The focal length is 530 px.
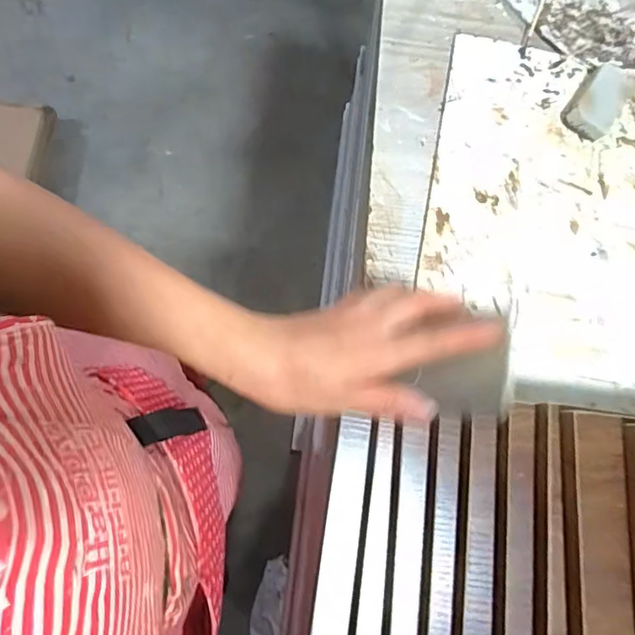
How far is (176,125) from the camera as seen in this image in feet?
4.743

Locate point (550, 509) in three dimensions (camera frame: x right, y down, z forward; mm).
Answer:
(134, 109, 327)

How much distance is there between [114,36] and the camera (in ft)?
4.873

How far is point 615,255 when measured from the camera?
1.550 ft

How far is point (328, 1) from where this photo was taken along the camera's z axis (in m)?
1.543

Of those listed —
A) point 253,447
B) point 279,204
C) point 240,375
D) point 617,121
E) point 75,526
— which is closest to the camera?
point 75,526

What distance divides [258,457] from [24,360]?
3.571 feet

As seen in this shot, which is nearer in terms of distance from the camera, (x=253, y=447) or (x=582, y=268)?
(x=582, y=268)

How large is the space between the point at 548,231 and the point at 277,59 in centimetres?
130.6

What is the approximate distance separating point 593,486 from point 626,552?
3.6cm

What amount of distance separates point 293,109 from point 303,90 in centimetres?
6.7

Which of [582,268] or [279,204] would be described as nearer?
[582,268]

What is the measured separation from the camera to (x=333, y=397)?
312 mm

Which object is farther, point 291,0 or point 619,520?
point 291,0

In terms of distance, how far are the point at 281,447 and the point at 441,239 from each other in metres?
0.894

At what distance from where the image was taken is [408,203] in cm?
46.3

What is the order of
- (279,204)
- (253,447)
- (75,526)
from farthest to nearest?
(279,204) → (253,447) → (75,526)

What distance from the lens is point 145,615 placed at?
0.743 feet

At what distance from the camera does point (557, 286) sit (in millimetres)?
460

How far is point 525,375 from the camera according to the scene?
43.9 centimetres

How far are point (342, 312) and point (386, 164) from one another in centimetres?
19.0

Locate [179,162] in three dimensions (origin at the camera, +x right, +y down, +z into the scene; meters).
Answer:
(-0.384, -0.431, 1.426)

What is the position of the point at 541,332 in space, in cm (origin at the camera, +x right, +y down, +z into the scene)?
(18.3, 1.0, 44.9)
